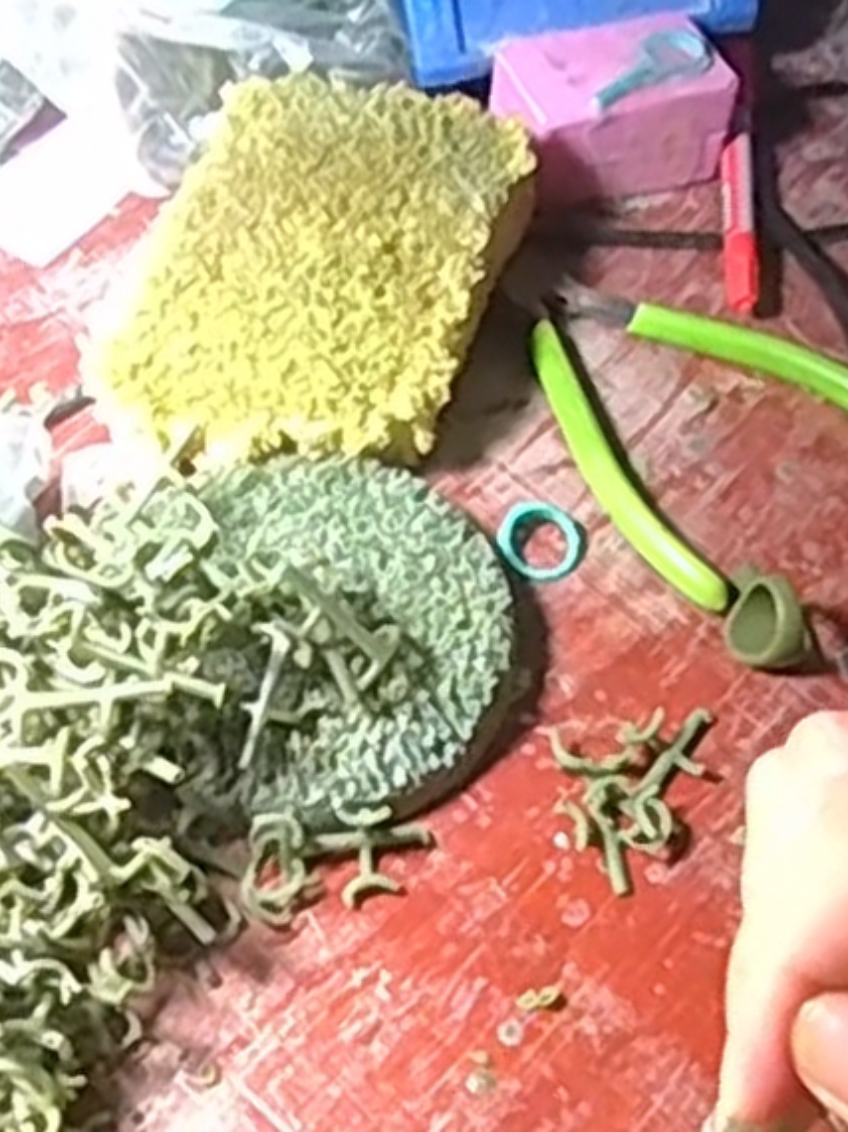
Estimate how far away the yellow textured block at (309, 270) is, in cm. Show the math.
Edges: (115, 441), (529, 134)
Physical span ≈ 14.9 cm
Span in pixels = √((529 − 115)² + (441 − 134)²) = 515 px
Focal length ≈ 1430 px
Depth = focal length × physical span / span in pixels = 1430 × 14.9 / 515 = 41.4 cm
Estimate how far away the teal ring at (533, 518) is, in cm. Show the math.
Edges: (494, 541), (586, 541)
Physical span ≈ 2.5 cm
Span in pixels = 586 − 494 = 92 px
Depth = focal length × physical span / span in pixels = 1430 × 2.5 / 92 = 38.9 cm
